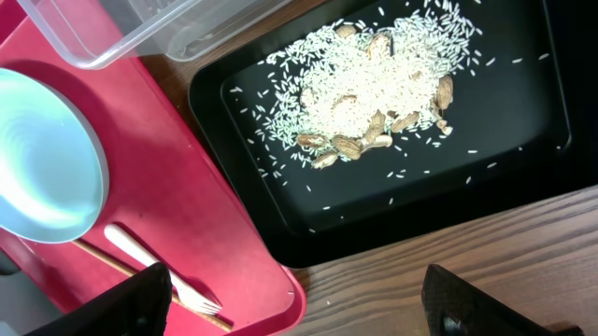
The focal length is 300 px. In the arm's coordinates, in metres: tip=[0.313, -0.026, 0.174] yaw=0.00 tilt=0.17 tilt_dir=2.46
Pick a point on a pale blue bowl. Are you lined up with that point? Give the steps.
Pale blue bowl: pixel (52, 158)
Spot straight below the gripper: (324, 142)
Gap right in the image ≈ -0.280 m
Gap up in the image ≈ -0.029 m
Image right, in the arm's axes = (cos(yaw), sin(yaw)) = (cos(0.00), sin(0.00)) = (1.000, 0.000)
Image up, in the arm's axes = (-sin(yaw), cos(yaw)) = (0.000, 1.000)
Move = gap right × image right + gap up × image up = -0.280 × (1.000, 0.000) + (-0.029) × (0.000, 1.000) = (-0.280, -0.029) m
Target = tip + move = (0.313, -0.026) + (-0.280, -0.029) = (0.033, -0.055) m
Length of the move = √((-0.280)² + (-0.029)²) = 0.281 m
Lined up (within 0.02 m)? 0.281 ≥ 0.02, so no
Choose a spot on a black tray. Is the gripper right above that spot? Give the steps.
Black tray: pixel (509, 116)
Spot straight below the gripper: (324, 142)
Gap right in the image ≈ 0.144 m
Gap up in the image ≈ 0.028 m
Image right, in the arm's axes = (cos(yaw), sin(yaw)) = (cos(0.00), sin(0.00)) = (1.000, 0.000)
Image up, in the arm's axes = (-sin(yaw), cos(yaw)) = (0.000, 1.000)
Move = gap right × image right + gap up × image up = 0.144 × (1.000, 0.000) + 0.028 × (0.000, 1.000) = (0.144, 0.028) m
Target = tip + move = (0.313, -0.026) + (0.144, 0.028) = (0.457, 0.002) m
Length of the move = √(0.144² + 0.028²) = 0.147 m
Lined up (within 0.02 m)? 0.147 ≥ 0.02, so no
